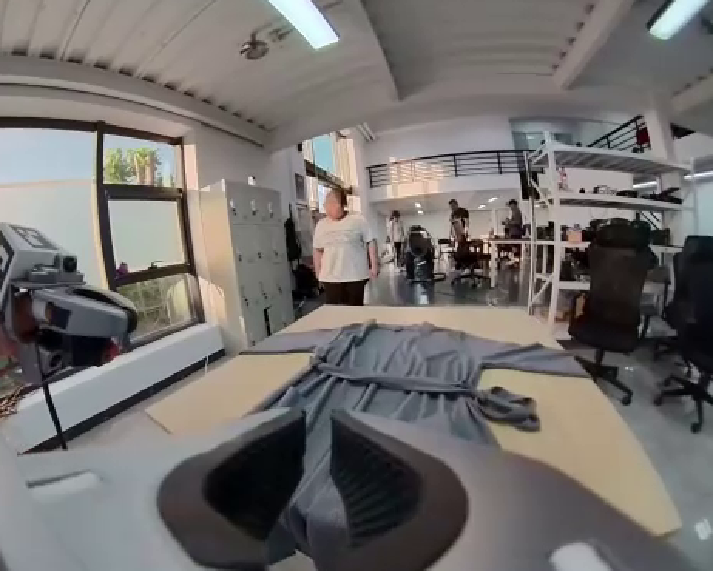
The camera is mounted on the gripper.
The surface at (135, 415) appears at a camera distance of 114 cm.
The camera's distance to the surface at (130, 385) comes out to 126 cm.
Depth comparison of the robe at (406, 357) and the surface at (243, 332): the farther is the surface at (243, 332).
Looking at the surface at (125, 381) and the surface at (256, 87), what sits nearer the lens is the surface at (125, 381).
The direct distance between the surface at (125, 381) and the robe at (406, 357) works out to 216 cm.
The distance between the lens and the surface at (414, 357) is 61 cm.
The surface at (456, 341) appears at a camera distance of 69 cm.
